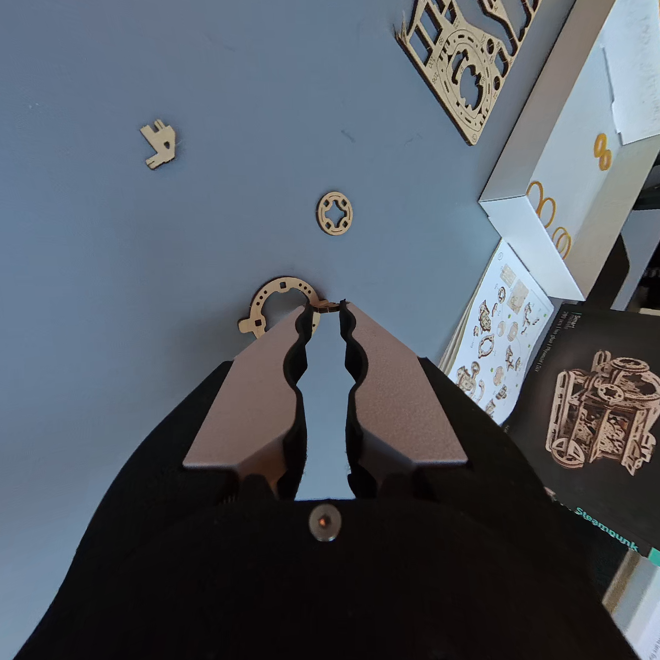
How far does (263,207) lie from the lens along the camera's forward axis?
0.134m

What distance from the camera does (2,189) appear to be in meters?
0.091

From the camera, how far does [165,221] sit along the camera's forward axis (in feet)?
0.380

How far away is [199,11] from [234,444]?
155 mm

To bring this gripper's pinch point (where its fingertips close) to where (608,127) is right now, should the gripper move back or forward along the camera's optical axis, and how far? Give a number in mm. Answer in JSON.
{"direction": "forward", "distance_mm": 123}

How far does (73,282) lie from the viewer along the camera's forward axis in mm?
106

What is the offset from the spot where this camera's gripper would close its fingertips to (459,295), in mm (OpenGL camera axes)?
(107, 15, -73)

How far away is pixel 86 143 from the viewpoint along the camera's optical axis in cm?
9.8

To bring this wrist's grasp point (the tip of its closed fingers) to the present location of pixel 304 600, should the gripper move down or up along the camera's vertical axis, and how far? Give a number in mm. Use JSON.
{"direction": "down", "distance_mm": 54}

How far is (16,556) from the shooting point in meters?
0.119

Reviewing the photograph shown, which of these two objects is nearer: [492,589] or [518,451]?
[492,589]

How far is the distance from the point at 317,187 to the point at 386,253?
60 millimetres

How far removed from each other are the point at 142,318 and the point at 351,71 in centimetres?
15.5

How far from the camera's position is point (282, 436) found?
0.229 ft

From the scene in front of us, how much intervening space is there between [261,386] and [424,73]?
0.191 m

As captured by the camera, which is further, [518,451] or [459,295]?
[459,295]

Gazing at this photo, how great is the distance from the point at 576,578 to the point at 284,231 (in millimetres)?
148

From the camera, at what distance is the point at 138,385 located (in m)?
0.126

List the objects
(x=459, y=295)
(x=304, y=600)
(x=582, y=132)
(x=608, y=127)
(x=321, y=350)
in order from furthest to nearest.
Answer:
(x=608, y=127)
(x=582, y=132)
(x=459, y=295)
(x=321, y=350)
(x=304, y=600)

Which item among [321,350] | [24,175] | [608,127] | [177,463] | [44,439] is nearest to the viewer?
[177,463]

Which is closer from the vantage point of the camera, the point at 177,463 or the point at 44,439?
the point at 177,463

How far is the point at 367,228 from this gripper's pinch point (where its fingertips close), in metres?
0.055

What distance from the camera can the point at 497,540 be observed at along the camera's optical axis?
0.048 meters

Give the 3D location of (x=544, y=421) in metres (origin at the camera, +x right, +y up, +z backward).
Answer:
(0.229, -0.098, -0.296)

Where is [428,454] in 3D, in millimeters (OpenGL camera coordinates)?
(23, -29, -66)

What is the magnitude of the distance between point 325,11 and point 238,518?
0.638 ft

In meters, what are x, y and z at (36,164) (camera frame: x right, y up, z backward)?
(-0.099, 0.056, -0.094)
